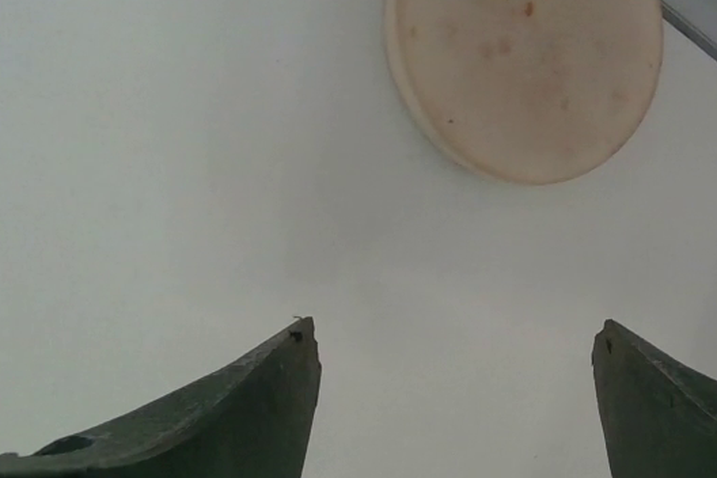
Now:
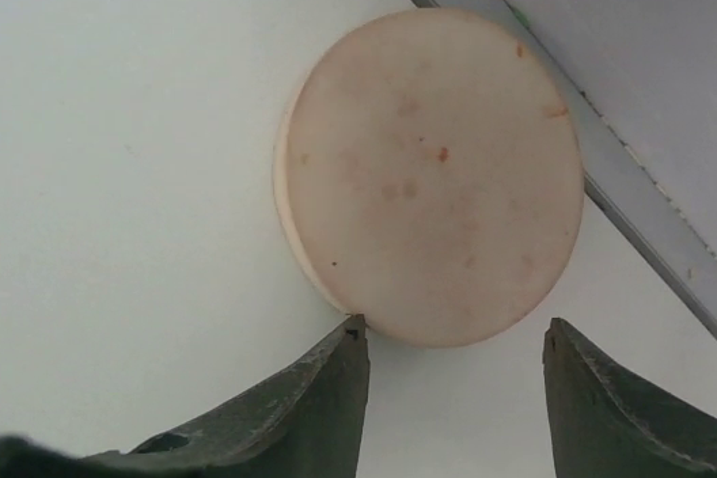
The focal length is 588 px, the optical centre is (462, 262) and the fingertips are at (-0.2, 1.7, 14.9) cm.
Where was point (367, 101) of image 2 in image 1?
out of view
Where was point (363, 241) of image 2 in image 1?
[471, 98]
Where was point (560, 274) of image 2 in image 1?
[649, 103]
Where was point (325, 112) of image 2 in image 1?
out of view
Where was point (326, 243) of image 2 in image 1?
[441, 103]
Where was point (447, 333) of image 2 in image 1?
[552, 170]
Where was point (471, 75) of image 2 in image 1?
out of view
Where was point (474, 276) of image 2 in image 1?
[570, 116]
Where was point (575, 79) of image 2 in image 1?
out of view
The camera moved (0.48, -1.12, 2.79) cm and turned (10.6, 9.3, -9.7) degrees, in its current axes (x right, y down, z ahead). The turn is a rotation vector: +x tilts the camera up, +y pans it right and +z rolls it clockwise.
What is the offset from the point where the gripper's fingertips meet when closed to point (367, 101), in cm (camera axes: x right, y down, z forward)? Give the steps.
Same point in image 1: out of view, so can't triangulate
Depth ~ 14.2 cm
Right of the camera = (x - centre x) * depth / focal length = (367 - 462) * 14.2 / 588 = -2.3 cm
Down from the camera = (y - centre y) * depth / focal length = (101 - 262) * 14.2 / 588 = -3.9 cm
From the fingertips = (right, down, depth) - fingertips = (-2.3, -3.9, 14.2) - (-0.2, 1.7, 14.9) = (-2.1, -5.6, -0.7) cm
Would closing now pinch that exact spot? no
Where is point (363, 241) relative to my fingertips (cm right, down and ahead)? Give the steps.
Same point in image 1: (471, 98)
Lens distortion: small
Corrected for the turn = (471, 98) rotated by (-10.6, -9.3, 9.7) degrees = (394, 205)
Parallax in y = 205 - 241 = -36 px
Pixels from centre = 205 - 262 = -57 px
Depth = (focal length * move down - pixels from centre * move ahead) / parallax = (588 * (-1.12) - (-57) * 2.79) / (-36) = (-658.56 - (-159.03)) / (-36) = -499.53 / (-36) = 13.9 cm
Right of the camera = (x - centre x) * depth / focal length = (363 - 462) * 13.9 / 588 = -2.3 cm
Down from the camera = (y - centre y) * depth / focal length = (241 - 262) * 13.9 / 588 = -0.5 cm
From the fingertips = (right, down, depth) - fingertips = (-2.3, -0.5, 13.9) - (-0.2, 1.7, 14.9) = (-2.1, -2.2, -1.0) cm
Would closing now pinch that exact spot? no
